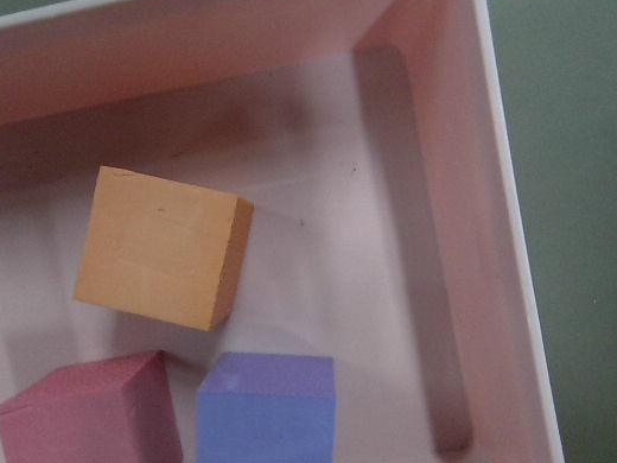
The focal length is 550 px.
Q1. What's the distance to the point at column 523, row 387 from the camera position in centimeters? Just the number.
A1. 21.1

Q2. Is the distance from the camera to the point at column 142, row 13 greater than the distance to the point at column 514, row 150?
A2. no

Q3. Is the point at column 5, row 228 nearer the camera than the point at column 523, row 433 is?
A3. no

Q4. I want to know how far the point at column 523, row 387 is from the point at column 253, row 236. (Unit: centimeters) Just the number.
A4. 15.4

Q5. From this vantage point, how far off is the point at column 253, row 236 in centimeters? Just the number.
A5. 29.9

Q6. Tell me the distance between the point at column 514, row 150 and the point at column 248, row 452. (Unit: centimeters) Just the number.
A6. 20.3

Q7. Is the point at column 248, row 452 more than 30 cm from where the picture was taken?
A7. no

